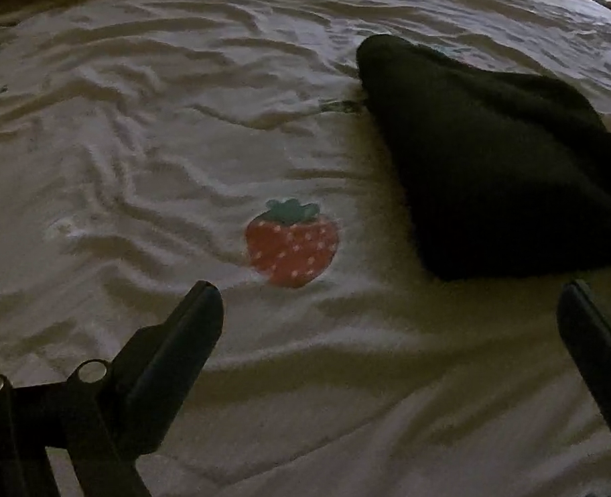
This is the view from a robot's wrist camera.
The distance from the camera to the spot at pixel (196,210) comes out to 258 mm.
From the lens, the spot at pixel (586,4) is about 695 mm away.
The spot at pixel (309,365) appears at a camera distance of 190 mm.
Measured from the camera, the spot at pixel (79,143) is 289 mm away.
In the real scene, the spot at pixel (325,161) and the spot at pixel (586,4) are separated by 922 mm, point to point.
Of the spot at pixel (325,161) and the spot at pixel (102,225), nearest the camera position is the spot at pixel (102,225).
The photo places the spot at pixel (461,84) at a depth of 277 mm.
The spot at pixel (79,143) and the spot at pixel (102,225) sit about 95 mm from each other.
